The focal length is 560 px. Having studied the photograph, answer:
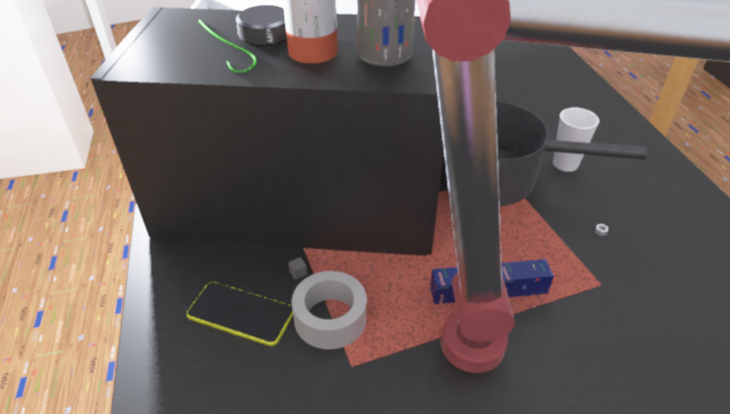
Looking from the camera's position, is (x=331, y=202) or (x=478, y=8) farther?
(x=331, y=202)

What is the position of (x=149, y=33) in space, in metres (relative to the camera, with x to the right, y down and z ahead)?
(-0.350, -0.281, 0.913)

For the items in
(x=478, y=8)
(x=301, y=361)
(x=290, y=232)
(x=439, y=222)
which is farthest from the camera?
(x=439, y=222)

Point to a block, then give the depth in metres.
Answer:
[297, 268], 0.941 metres

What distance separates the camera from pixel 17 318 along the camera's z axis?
1.80 m

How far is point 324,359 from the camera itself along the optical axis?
2.743 feet

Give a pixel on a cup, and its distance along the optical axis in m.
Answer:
[574, 134], 1.099 m

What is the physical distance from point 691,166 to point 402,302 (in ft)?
2.35

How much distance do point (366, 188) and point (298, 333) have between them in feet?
0.82

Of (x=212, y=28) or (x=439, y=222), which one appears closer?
(x=212, y=28)

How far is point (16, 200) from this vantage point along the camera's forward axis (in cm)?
222.5

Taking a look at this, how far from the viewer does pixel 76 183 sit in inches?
90.61

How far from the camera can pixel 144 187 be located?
937 mm

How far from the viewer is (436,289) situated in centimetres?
88.7

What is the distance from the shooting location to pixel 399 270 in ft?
3.16

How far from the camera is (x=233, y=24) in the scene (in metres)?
0.94

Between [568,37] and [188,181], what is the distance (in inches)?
25.24

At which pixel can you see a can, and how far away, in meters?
(262, 25), 0.856 meters

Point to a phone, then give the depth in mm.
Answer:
(241, 313), 889 mm

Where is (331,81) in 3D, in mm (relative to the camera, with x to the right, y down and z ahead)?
(-47, -179, 800)

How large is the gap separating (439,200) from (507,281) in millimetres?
257
